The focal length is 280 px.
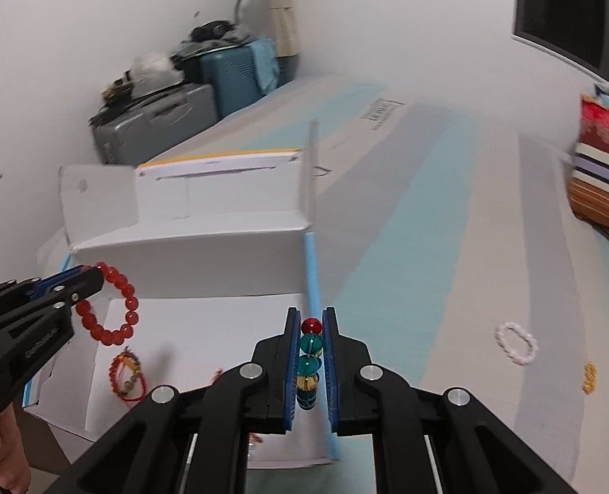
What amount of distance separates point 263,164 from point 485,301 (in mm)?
453

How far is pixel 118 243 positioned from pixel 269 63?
112.3cm

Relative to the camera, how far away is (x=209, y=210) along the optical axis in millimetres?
522

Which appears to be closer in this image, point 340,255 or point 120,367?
point 120,367

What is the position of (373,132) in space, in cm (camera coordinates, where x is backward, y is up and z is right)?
(-82.1, 36.2, 21.4)

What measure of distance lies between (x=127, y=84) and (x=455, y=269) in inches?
43.74

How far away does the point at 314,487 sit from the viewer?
0.708 feet

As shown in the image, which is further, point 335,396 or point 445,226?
point 445,226

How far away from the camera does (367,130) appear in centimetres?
83.2

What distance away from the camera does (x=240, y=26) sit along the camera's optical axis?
93.7 cm

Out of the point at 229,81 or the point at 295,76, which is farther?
the point at 295,76

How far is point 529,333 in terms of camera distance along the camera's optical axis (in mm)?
307

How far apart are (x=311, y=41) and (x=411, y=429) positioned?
57.33 inches

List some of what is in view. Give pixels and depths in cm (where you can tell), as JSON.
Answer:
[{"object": "multicoloured bead bracelet", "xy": [309, 364]}, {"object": "box", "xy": [215, 316], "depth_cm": 36.8}, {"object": "striped bed sheet", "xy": [421, 234], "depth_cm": 48.6}, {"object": "red string bracelet", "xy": [125, 376]}, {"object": "white bead bracelet", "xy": [516, 342]}]

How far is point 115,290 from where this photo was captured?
0.369 metres

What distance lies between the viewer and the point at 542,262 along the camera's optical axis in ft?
1.397

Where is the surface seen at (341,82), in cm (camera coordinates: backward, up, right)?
(-109.1, 72.9, 15.8)

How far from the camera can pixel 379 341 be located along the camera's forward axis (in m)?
0.336
